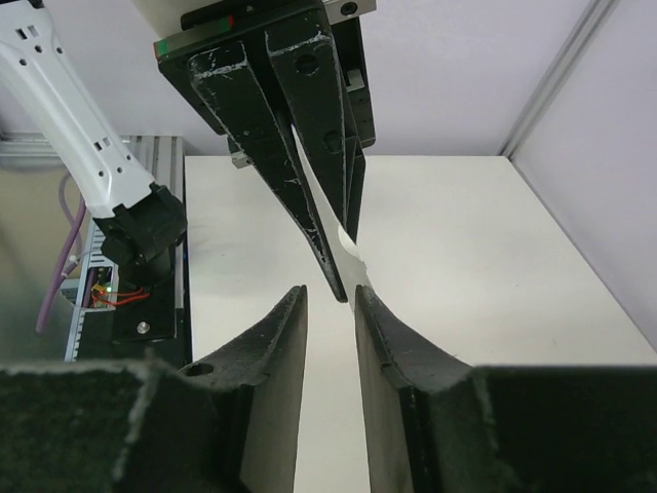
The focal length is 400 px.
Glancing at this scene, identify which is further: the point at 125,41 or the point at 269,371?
the point at 125,41

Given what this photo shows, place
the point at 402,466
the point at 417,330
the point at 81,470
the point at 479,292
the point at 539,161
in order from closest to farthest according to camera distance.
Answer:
1. the point at 81,470
2. the point at 402,466
3. the point at 417,330
4. the point at 479,292
5. the point at 539,161

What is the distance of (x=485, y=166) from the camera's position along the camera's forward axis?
0.883 meters

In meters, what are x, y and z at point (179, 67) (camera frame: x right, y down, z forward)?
(-0.054, -0.064, 0.140)

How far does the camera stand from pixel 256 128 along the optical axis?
0.154m

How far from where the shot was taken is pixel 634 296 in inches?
26.86

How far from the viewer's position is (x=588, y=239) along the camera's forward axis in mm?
763

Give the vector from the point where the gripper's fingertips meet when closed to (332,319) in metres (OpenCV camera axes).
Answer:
(0.000, 0.083, 0.416)

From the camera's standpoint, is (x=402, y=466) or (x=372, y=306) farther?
(x=372, y=306)

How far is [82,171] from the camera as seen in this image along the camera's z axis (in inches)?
15.60

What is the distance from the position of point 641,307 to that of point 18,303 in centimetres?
93.1

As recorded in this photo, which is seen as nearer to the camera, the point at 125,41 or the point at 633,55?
the point at 125,41

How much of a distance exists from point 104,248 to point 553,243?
74.9cm

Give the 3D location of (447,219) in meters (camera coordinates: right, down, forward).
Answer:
(0.212, -0.055, 0.746)

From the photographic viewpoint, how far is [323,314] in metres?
0.568

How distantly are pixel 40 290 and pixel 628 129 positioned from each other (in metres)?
0.935

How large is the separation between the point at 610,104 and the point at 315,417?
72.9 cm

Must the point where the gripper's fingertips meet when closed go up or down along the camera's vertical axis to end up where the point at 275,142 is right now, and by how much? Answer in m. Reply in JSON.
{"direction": "up", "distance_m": 0.059}

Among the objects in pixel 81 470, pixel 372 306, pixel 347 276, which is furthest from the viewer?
pixel 347 276

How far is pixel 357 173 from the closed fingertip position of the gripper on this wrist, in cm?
8.7

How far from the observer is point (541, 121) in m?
0.860

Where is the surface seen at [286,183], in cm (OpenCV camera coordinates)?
(-1.9, -2.8, 17.0)

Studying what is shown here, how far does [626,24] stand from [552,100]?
172 millimetres

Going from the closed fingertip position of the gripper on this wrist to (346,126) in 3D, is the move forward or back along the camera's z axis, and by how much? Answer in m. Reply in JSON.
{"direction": "forward", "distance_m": 0.037}

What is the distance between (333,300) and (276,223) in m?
0.167

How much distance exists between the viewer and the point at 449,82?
30.98 inches

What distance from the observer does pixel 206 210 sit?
65.2 centimetres
